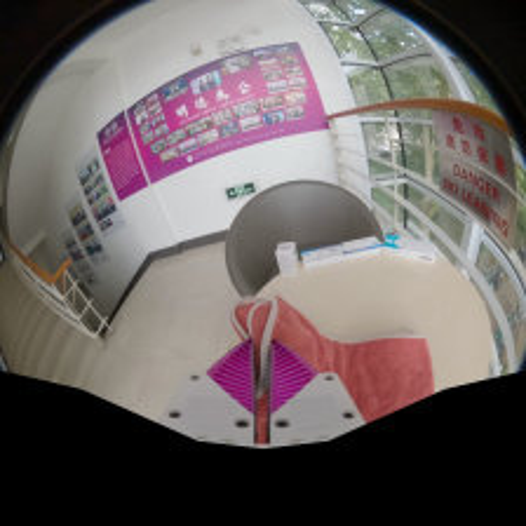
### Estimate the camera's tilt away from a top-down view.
Approx. 58°

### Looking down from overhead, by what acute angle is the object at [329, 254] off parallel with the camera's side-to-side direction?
Approx. 2°

